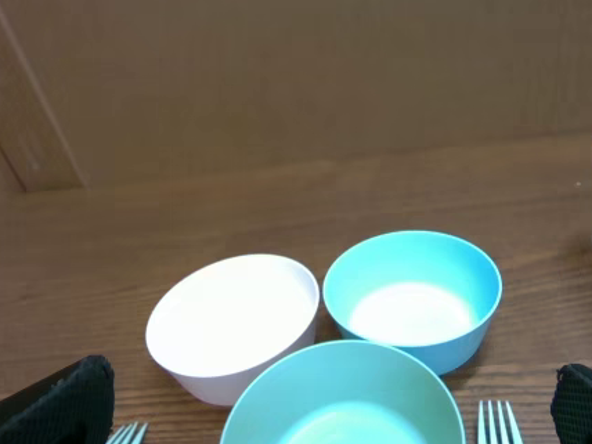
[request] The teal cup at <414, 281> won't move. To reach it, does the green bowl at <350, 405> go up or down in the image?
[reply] up
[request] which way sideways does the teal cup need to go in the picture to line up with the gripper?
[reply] left
